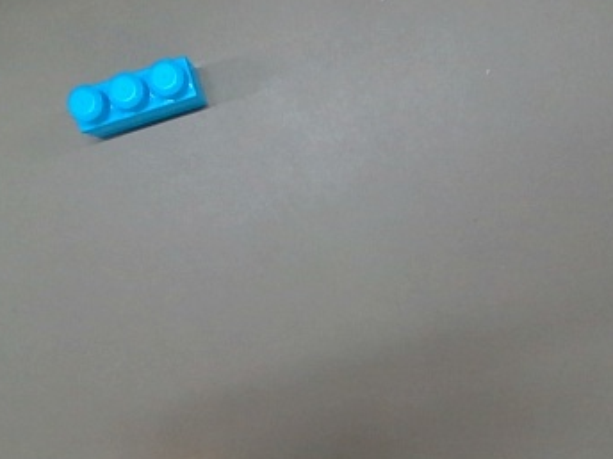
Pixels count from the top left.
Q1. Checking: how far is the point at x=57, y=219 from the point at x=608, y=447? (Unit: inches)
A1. roughly 19.5 in

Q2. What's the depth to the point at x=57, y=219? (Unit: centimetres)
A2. roughly 57.7 cm

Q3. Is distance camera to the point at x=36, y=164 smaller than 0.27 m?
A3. nope

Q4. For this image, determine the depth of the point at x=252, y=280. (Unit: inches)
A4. roughly 22.4 in

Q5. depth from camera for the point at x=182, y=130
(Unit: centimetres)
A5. roughly 57.1 cm

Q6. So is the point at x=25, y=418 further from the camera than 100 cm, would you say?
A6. nope

